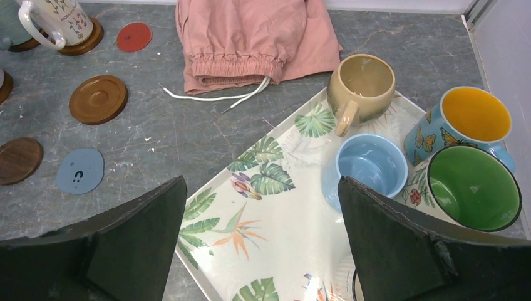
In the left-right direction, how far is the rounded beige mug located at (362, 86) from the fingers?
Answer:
165 mm right, roughly.
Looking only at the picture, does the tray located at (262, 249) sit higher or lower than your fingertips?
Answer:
The tray located at (262, 249) is lower in the picture.
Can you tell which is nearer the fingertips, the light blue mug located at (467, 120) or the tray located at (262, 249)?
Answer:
It's the tray.
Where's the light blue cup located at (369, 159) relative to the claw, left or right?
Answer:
It's right for the light blue cup located at (369, 159).
